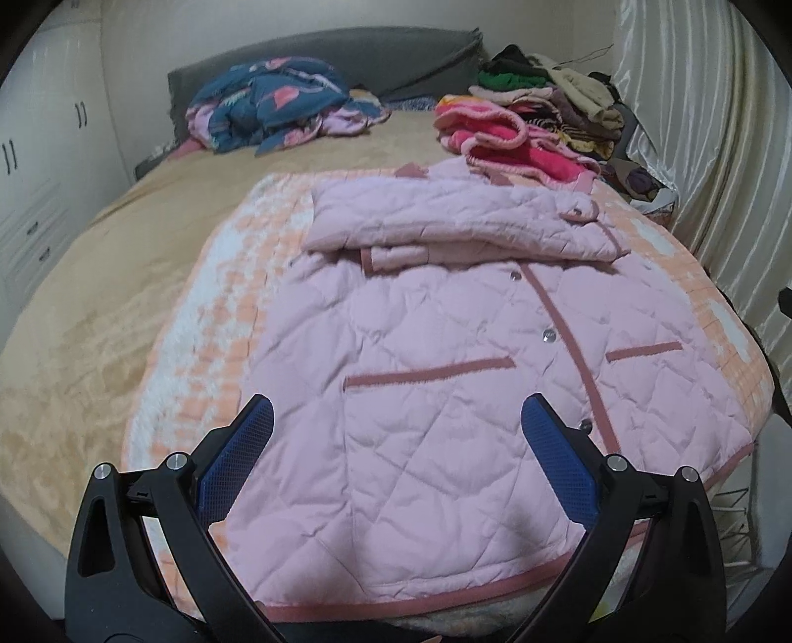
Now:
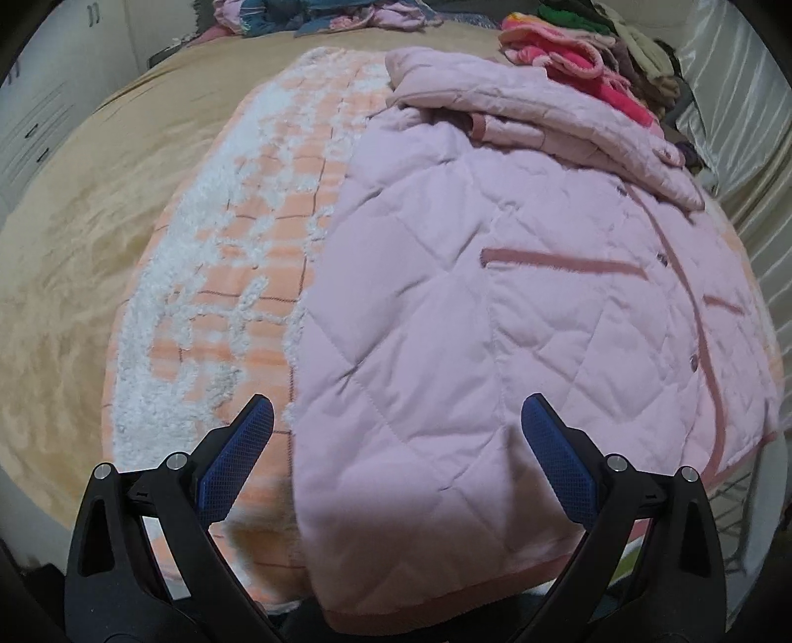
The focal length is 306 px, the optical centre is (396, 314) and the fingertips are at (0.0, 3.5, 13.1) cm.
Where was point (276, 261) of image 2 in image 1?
[223, 394]
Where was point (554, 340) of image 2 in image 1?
[388, 440]
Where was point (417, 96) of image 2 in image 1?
[316, 244]
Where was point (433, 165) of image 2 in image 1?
[321, 312]
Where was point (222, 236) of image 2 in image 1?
[191, 375]
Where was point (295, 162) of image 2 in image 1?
[238, 312]
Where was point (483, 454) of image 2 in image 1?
[336, 517]
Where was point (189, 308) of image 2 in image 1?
[172, 424]
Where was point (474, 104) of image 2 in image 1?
[361, 241]
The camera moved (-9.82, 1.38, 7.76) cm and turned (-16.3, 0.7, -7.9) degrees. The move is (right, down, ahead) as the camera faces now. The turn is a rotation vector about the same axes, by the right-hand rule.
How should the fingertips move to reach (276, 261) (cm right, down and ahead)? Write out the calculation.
In image 1: (223, 394)
Lens distortion: too large to triangulate
Depth by eye ≈ 18.7 cm
Right of the camera ≈ -7.9 cm
Down from the camera ≈ -3.5 cm
From the fingertips = (right, down, depth) − fingertips = (-7.9, -3.5, 18.7) − (0.0, 3.5, 13.1) = (-7.9, -7.0, 5.6) cm
If I closed now, would that point be between the fingertips? no
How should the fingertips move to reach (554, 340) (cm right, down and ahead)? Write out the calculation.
In image 1: (388, 440)
Lens distortion: too large to triangulate
Depth by eye ≈ 14.5 cm
Right of the camera ≈ 8.3 cm
Down from the camera ≈ 1.4 cm
From the fingertips = (right, down, depth) − fingertips = (8.3, 1.4, 14.5) − (0.0, 3.5, 13.1) = (8.3, -2.1, 1.4) cm
If I closed now, would that point be between the fingertips? no
